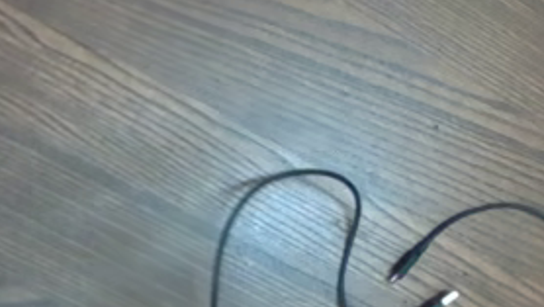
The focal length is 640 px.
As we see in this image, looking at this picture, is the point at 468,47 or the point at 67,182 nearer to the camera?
the point at 67,182

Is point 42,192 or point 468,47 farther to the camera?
point 468,47

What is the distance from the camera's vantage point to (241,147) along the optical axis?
0.465 m

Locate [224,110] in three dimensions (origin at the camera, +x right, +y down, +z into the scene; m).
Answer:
(-0.033, -0.030, 0.466)

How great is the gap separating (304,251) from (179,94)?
0.143m

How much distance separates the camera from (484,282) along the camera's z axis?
480 millimetres

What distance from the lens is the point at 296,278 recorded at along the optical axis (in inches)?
18.10

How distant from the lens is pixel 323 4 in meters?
0.485

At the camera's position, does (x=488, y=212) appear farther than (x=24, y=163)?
Yes

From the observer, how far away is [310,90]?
1.563 feet

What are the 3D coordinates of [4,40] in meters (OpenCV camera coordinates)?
(-0.176, -0.075, 0.450)

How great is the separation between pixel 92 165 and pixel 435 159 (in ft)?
0.820

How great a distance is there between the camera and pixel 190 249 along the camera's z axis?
45.2 centimetres

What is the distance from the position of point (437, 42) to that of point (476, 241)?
160mm

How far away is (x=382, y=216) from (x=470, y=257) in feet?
0.260

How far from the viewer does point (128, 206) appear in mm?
449

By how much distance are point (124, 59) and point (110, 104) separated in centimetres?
3.3

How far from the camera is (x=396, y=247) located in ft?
1.552

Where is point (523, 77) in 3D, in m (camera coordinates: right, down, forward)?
(0.206, -0.063, 0.504)

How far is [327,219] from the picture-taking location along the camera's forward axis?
46.8cm

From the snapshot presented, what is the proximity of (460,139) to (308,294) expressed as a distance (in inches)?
6.67
